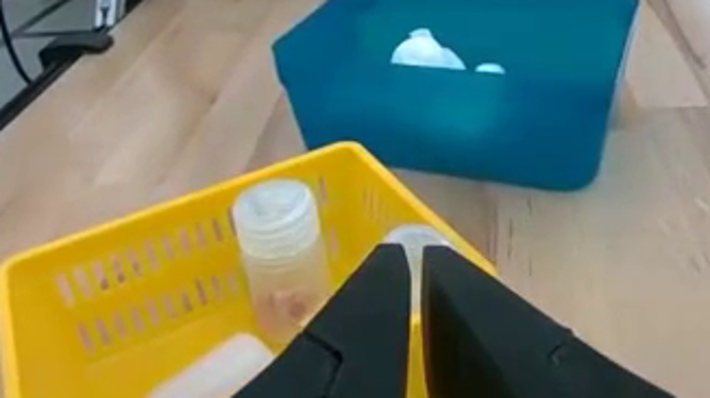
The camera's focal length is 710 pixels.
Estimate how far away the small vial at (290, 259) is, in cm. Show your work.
True size ≈ 3.0 cm
Edge pixels: (245, 269), (324, 253)
Apparent size = √((324 − 245)² + (269 − 253)²) = 81 px
Depth = focal length × true size ÷ apparent size = 710 × 3.0 ÷ 81 = 26.3 cm
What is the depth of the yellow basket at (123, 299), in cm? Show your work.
True size ≈ 6.4 cm
Edge pixels: (198, 193), (246, 331)
Apparent size = √((246 − 198)² + (331 − 193)²) = 146 px
Depth = focal length × true size ÷ apparent size = 710 × 6.4 ÷ 146 = 31.1 cm
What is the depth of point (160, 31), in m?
0.633
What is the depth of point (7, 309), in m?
0.245
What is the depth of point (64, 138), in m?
0.472
